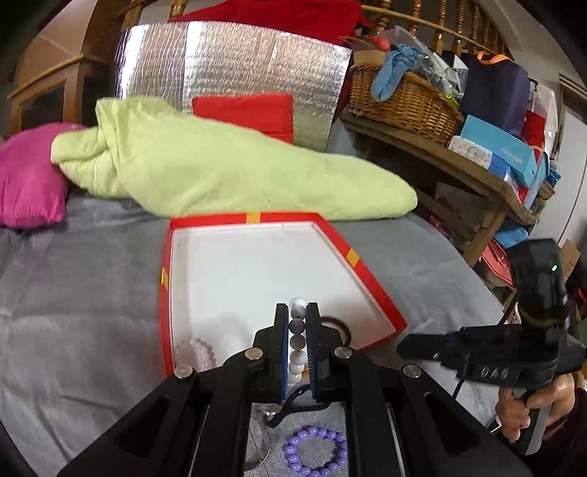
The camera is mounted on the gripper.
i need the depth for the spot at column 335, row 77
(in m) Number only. 0.770
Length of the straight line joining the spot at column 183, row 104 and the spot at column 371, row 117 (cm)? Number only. 73.9
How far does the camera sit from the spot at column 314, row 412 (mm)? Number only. 175
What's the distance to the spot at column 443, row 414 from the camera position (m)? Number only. 0.044
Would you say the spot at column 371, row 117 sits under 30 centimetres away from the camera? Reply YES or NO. NO
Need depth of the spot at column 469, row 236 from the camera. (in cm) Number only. 64.8
